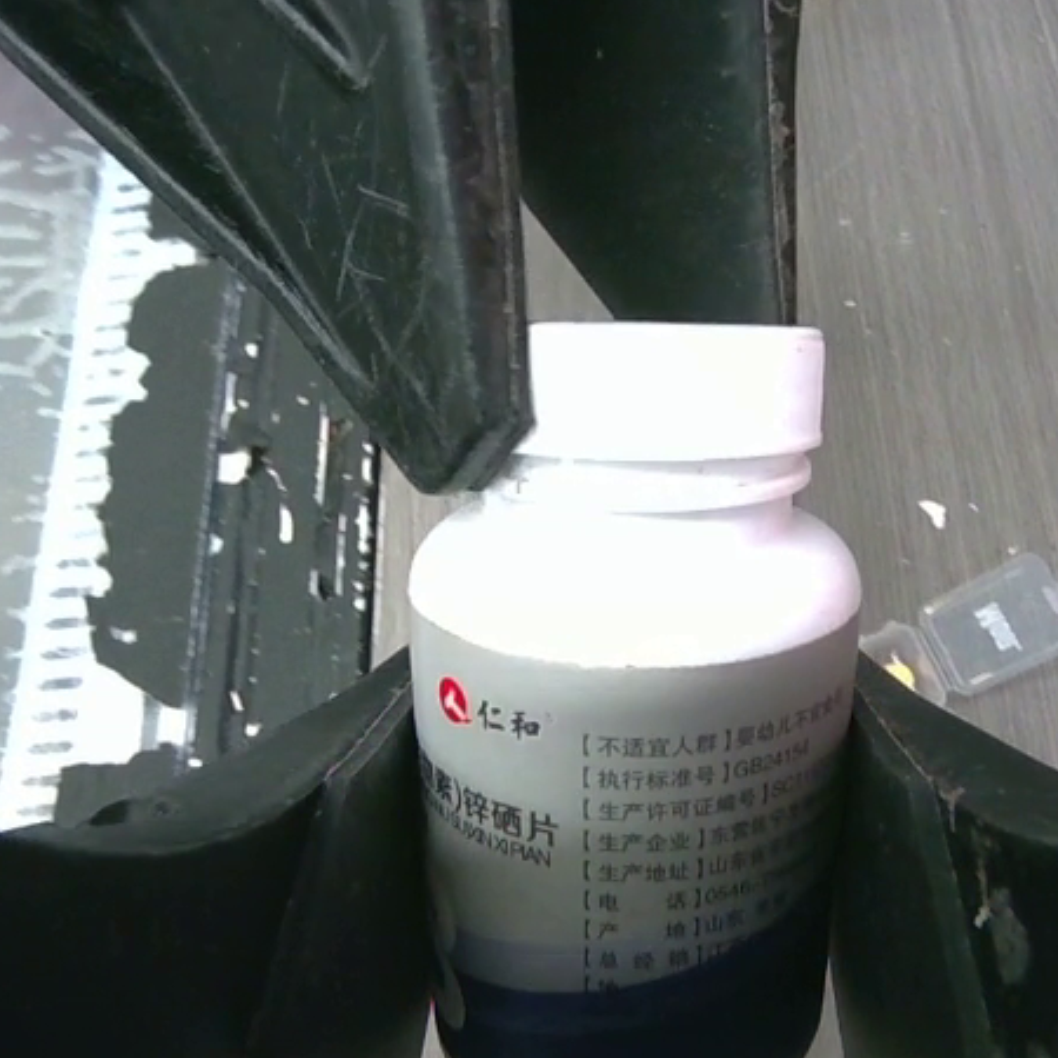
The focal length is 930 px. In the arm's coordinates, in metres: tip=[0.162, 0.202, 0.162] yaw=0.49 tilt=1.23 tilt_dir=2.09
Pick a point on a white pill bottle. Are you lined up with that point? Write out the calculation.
White pill bottle: pixel (638, 617)
Where the gripper would land if lowered straight down: (634, 643)
Gap right in the picture ≈ 0.006 m
Gap up in the picture ≈ -0.014 m, after correcting for the viewing angle (in raw pixels, the point is above the landing spot)
Picture right, in the arm's axes = (cos(yaw), sin(yaw)) = (cos(0.49), sin(0.49)) = (0.882, 0.471)
Picture up, in the arm's axes = (-sin(yaw), cos(yaw)) = (-0.471, 0.882)
Move = gap right * picture right + gap up * picture up = 0.006 * (0.882, 0.471) + (-0.014) * (-0.471, 0.882) = (0.012, -0.010) m
New position = tip + move = (0.162, 0.202) + (0.012, -0.010) = (0.174, 0.192) m
Distance to move = sqrt(0.012^2 + (-0.010)^2) = 0.016 m
Lined up (within 0.02 m)? 0.016 < 0.02, so yes
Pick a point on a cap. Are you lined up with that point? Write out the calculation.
Cap: pixel (621, 391)
Where the gripper would land if lowered straight down: (634, 643)
Gap right in the picture ≈ 0.006 m
Gap up in the picture ≈ 0.006 m
Picture right, in the arm's axes = (cos(yaw), sin(yaw)) = (cos(0.49), sin(0.49)) = (0.882, 0.471)
Picture up, in the arm's axes = (-sin(yaw), cos(yaw)) = (-0.471, 0.882)
Move = gap right * picture right + gap up * picture up = 0.006 * (0.882, 0.471) + 0.006 * (-0.471, 0.882) = (0.002, 0.008) m
New position = tip + move = (0.162, 0.202) + (0.002, 0.008) = (0.164, 0.210) m
Distance to move = sqrt(0.002^2 + 0.008^2) = 0.008 m
Lined up (within 0.02 m)? 0.008 < 0.02, so yes
